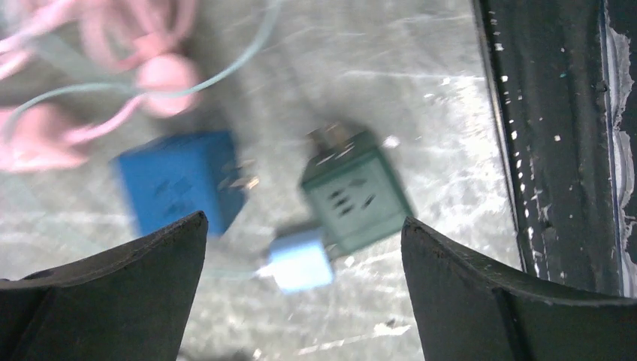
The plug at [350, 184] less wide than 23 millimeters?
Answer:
No.
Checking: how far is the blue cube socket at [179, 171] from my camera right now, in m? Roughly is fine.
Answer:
0.19 meters.
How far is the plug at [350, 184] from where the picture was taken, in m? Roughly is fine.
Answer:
0.19 meters.
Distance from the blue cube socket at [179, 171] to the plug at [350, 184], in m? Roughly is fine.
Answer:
0.10 meters.
